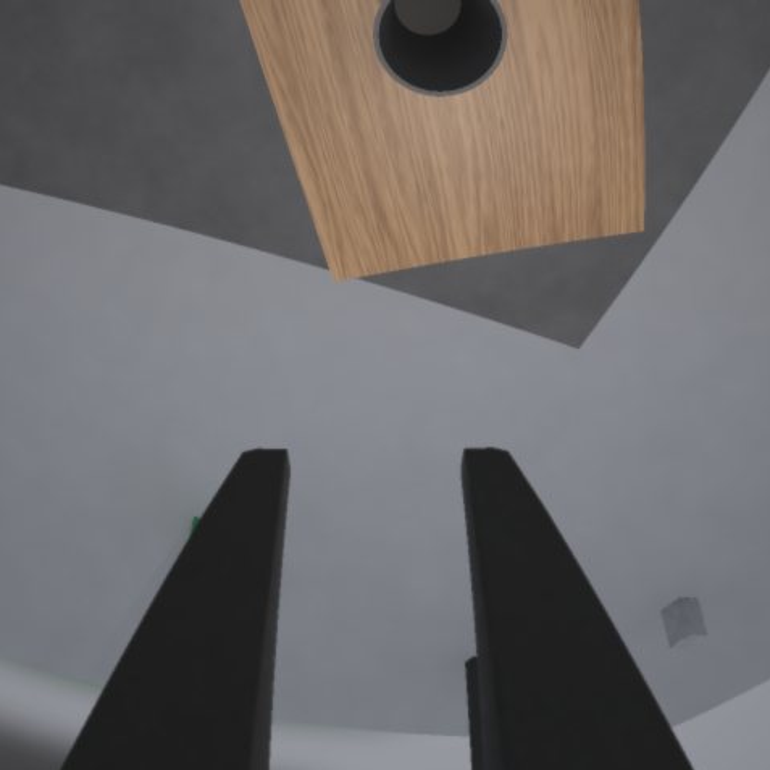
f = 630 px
(1) Is my end effector aligned on the cup at (439, 44) inside 1.9cm? Yes or no?
Solution: no
(2) With respect to the gripper, is pixel (462, 217) located on the left or on the right?
Solution: right
(3) Distance of the cup at (439, 44) from the lens? A rough figure will do.
Solution: ~37cm
(4) Should the end effector go left or right so it's aligned with pixel (570, 165)?
Solution: right
(5) Sideways, where's pixel (539, 170) compared to the fingertips? A rough figure will do.
Solution: right by 13cm
(6) What distance separates pixel (539, 170) from the camera? A rough figure will do.
Solution: ~46cm
(7) how far till the fingertips are even with pixel (462, 217)
A rough figure will do.
Solution: ~38cm
